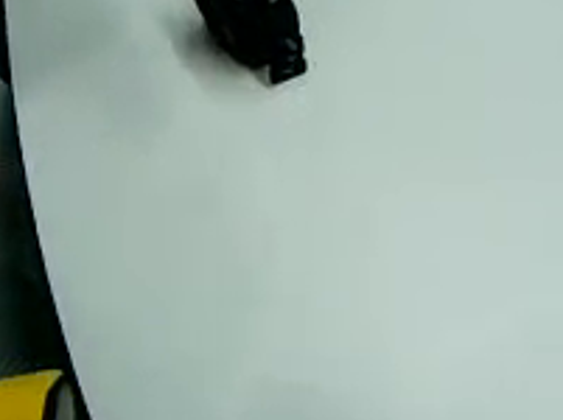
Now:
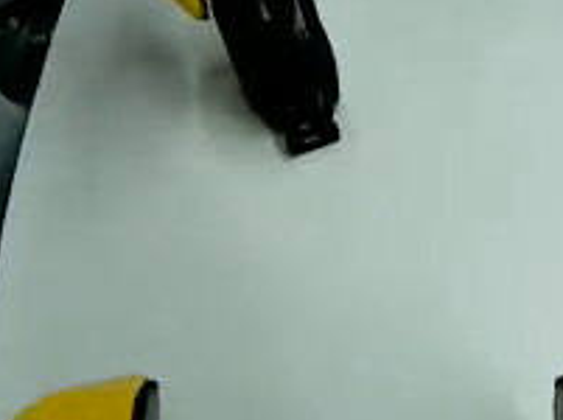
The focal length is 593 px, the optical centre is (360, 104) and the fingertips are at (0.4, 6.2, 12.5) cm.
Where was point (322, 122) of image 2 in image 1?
[293, 59]
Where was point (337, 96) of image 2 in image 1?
[301, 40]
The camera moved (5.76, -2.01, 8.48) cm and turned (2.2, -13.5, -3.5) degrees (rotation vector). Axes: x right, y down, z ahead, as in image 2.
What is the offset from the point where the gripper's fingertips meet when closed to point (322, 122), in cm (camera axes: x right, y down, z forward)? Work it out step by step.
Match in image 1: (293, 59)
Lens distortion: small
Corrected for the turn = (293, 59) rotated by (-2.2, 13.5, 3.5) degrees = (435, 82)
Parallax in x = 435 − 322 = 113 px
Pixels from centre = 435 − 360 = 75 px
Depth = (focal length × move right − pixels from centre × move ahead) / parallax = (593 × 5.76 − 75 × 8.48) / 113 = (3415.68 − 636) / 113 = 2779.68 / 113 = 24.6 cm
Right of the camera = (x − centre x) × depth / focal length = (322 − 360) × 24.6 / 593 = -1.6 cm
Down from the camera = (y − centre y) × depth / focal length = (122 − 104) × 24.6 / 593 = 0.7 cm
Offset = (right, down, depth) − fingertips = (-1.6, 0.7, 24.6) − (0.4, 6.2, 12.5) = (-2.0, -5.5, 12.1) cm
If I closed now, would that point be between the fingertips? no
